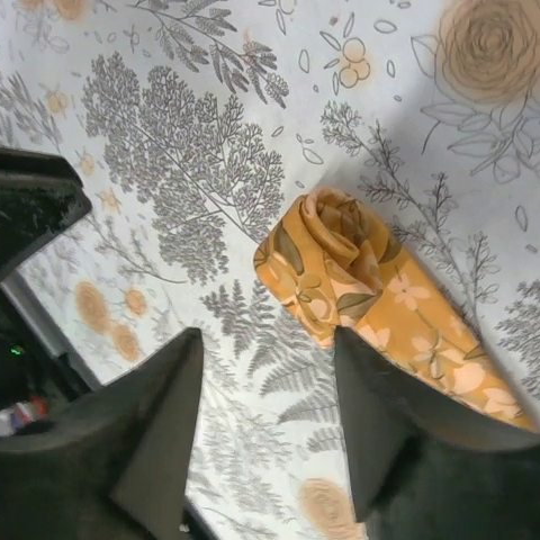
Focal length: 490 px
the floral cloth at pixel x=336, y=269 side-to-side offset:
Right 2.5 centimetres
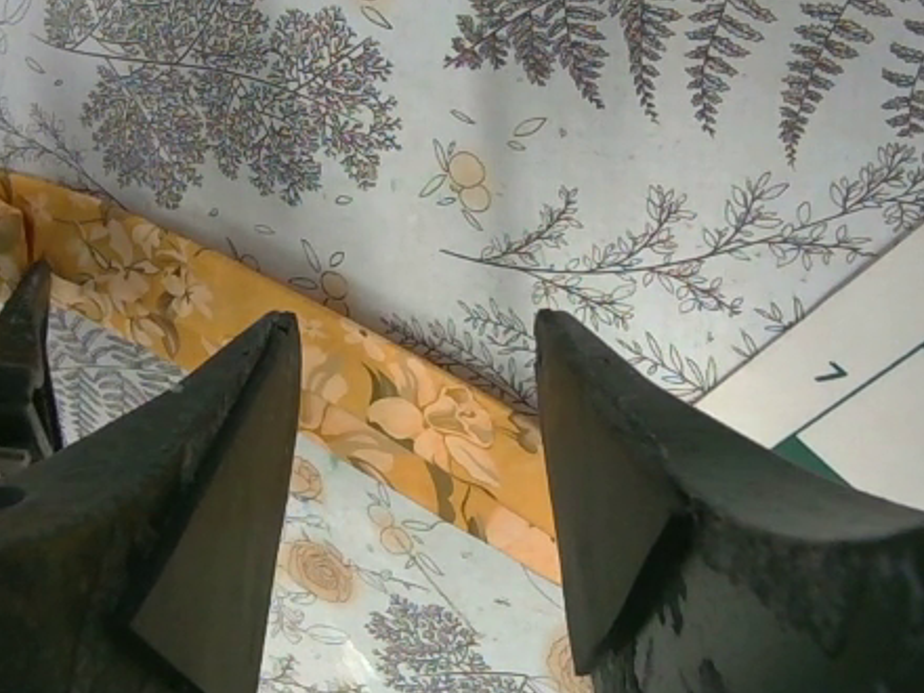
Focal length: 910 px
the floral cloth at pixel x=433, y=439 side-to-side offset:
Right 0.5 centimetres
